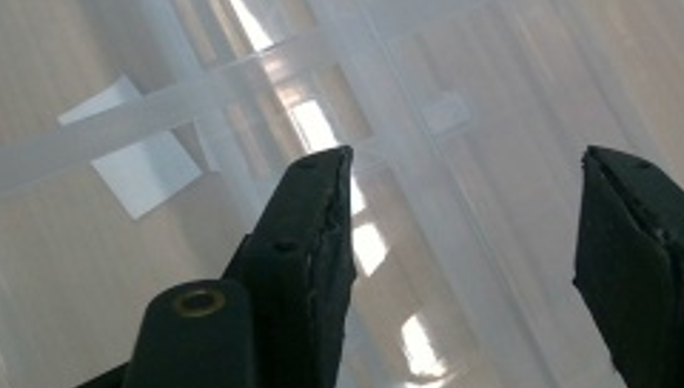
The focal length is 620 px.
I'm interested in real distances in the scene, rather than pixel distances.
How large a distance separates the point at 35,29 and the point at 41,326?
118 millimetres

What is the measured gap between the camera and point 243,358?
0.063 meters

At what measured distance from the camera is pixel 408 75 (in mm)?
282

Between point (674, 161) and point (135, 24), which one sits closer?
point (135, 24)

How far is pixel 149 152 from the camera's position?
261 millimetres

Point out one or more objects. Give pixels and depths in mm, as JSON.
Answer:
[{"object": "hinged lid", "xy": [668, 29], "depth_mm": 308}]

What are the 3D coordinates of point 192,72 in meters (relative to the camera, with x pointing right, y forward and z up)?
(-0.063, 0.269, 0.052)

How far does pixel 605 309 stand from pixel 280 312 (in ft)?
0.160

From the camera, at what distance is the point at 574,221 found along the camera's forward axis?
28.2 centimetres

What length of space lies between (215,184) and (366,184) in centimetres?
6.3

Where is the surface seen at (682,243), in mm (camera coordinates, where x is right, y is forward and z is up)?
(41, 70, -6)

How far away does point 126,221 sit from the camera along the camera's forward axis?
0.256m

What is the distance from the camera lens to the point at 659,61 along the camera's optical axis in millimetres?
304

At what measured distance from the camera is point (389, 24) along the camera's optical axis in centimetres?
28.5

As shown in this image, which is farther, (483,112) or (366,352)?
(483,112)

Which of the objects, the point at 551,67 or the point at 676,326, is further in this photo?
the point at 551,67

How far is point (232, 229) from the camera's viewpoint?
261mm
